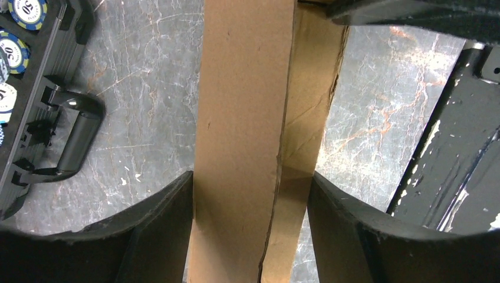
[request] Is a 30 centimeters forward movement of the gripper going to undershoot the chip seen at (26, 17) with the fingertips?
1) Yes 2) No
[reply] 2
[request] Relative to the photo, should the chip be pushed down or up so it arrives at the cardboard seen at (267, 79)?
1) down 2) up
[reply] 1
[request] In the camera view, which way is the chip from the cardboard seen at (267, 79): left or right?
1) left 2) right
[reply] 1
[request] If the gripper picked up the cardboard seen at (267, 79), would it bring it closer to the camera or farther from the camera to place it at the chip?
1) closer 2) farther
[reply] 2
